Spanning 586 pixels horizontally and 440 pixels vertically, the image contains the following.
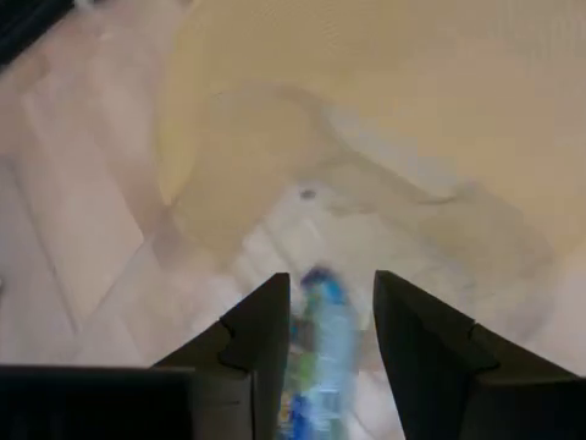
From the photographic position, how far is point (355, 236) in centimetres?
27.5

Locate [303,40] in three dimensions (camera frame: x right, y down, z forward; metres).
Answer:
(0.008, -0.148, 0.328)

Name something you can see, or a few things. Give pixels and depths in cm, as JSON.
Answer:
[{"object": "blue granola bar", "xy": [325, 348], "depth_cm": 23.9}]

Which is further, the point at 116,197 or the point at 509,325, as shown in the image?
the point at 116,197

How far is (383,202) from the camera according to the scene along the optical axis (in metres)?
0.28

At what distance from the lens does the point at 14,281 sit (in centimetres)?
34.2

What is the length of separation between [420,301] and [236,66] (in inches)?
11.98

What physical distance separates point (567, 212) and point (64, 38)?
0.48 metres

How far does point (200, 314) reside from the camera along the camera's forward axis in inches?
11.39

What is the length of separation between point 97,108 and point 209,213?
0.17 meters

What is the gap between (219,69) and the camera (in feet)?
1.13

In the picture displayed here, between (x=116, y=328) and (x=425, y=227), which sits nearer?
(x=425, y=227)

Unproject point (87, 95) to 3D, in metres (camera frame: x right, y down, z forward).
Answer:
(-0.201, -0.121, 0.380)

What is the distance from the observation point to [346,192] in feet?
0.94

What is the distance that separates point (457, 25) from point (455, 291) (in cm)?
19.7

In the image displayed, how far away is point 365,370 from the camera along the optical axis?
251 mm

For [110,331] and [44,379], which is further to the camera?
[110,331]

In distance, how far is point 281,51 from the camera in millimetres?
332
